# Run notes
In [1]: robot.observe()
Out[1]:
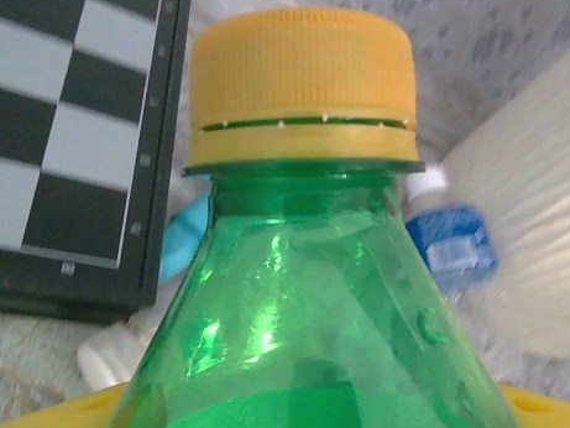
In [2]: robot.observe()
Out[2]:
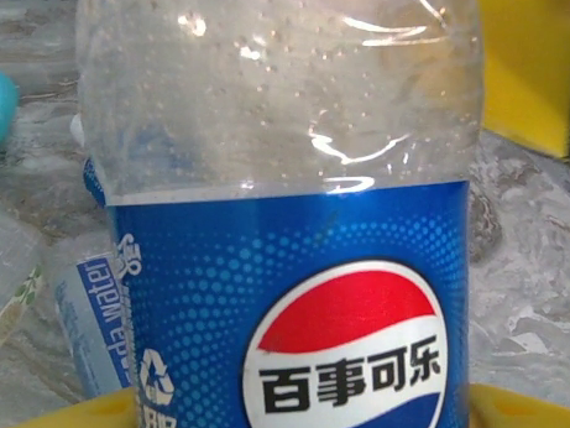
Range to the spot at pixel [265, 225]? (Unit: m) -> 0.055
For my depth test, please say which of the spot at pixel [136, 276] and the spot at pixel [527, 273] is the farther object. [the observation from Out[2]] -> spot at pixel [527, 273]
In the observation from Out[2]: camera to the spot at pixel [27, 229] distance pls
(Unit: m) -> 0.271
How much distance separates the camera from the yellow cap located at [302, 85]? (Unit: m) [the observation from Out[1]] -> 0.056
